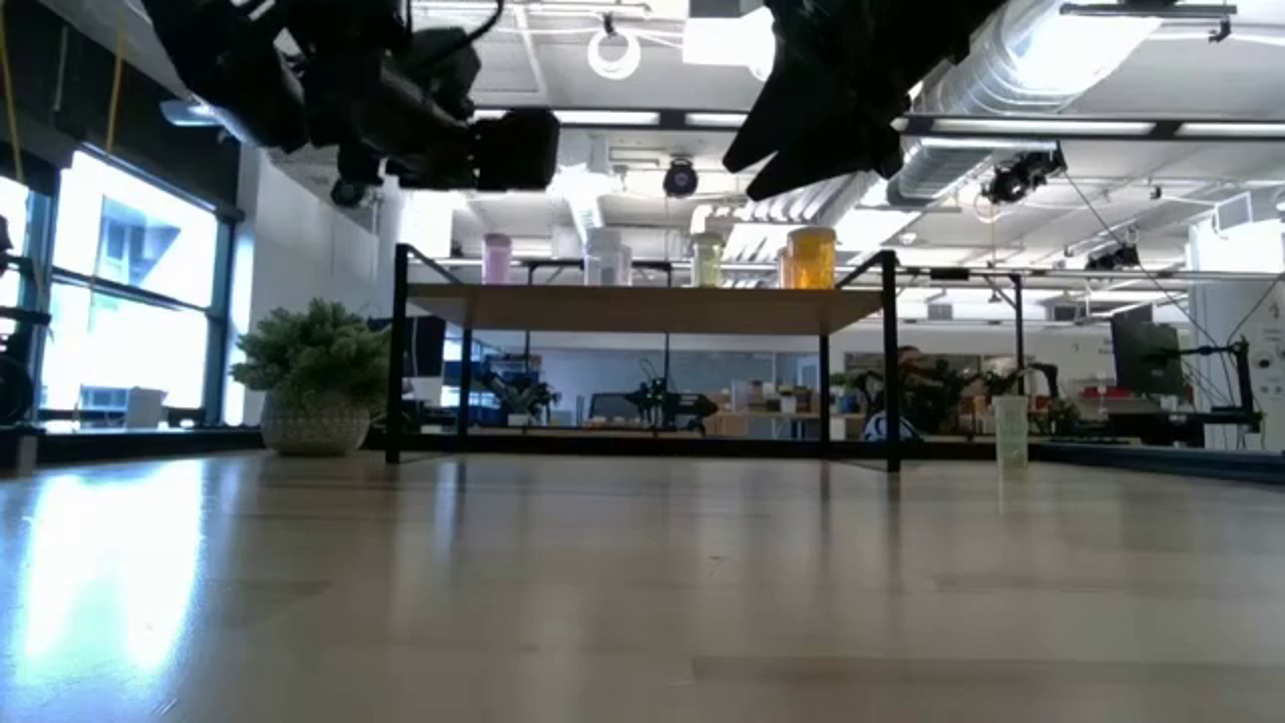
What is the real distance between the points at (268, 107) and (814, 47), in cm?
32.5
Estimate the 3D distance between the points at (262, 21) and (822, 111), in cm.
32.8
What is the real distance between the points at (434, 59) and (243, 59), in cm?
14.1
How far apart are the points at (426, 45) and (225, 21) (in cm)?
14.6
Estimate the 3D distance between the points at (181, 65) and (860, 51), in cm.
38.1
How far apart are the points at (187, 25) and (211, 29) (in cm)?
1.9
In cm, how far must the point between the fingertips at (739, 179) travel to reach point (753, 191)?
2.0
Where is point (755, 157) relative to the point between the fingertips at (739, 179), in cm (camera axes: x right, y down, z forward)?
0.5, -0.4, -3.0
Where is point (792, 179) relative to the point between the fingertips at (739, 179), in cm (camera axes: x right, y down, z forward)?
3.5, -0.2, 0.8
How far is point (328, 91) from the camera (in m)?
0.395
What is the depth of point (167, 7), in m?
0.391
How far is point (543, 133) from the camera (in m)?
0.490
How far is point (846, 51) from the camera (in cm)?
31.3
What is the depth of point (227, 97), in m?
0.390
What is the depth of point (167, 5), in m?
0.392
